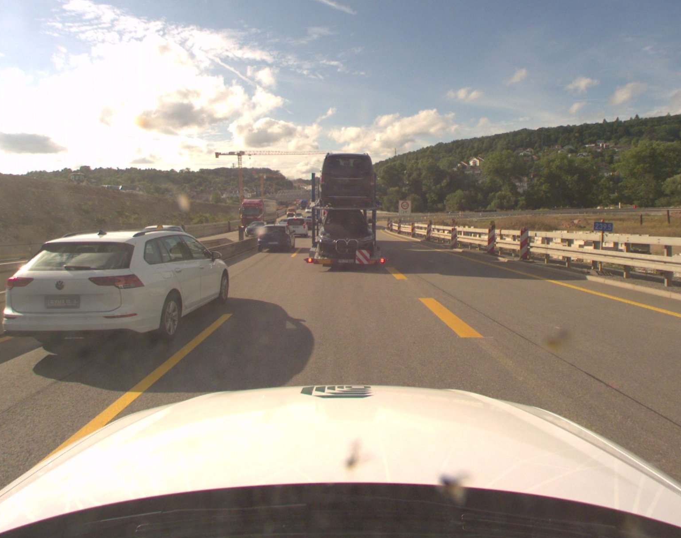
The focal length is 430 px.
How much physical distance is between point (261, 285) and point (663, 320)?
8010 millimetres

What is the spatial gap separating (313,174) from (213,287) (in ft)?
32.6

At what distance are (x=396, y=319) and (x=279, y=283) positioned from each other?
4.84m

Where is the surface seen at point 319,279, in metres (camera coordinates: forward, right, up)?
(11.91, -0.60, -0.24)

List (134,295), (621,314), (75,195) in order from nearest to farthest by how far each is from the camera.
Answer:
1. (134,295)
2. (621,314)
3. (75,195)

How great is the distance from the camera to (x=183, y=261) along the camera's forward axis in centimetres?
643

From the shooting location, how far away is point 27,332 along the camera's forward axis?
14.2 ft

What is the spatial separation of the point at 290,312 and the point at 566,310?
4.74 metres

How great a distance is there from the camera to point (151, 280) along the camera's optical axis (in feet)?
16.9

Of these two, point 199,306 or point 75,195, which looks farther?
point 75,195

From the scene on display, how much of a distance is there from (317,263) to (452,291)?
514 cm

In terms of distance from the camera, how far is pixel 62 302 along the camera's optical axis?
445cm

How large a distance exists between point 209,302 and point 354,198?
24.4 feet

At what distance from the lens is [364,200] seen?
13.8 meters

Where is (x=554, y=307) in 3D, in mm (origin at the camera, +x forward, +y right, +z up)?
(7826, 3798, -648)

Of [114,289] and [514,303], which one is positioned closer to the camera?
[114,289]

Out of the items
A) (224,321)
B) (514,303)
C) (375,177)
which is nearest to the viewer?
(224,321)

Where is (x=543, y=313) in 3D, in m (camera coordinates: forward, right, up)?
(7.34, 3.38, -0.70)

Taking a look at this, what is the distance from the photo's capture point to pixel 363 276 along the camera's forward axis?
1267 centimetres

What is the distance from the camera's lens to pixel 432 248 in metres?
24.0

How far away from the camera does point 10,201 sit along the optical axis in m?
27.4

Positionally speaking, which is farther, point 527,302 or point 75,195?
point 75,195

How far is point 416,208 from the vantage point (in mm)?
43958
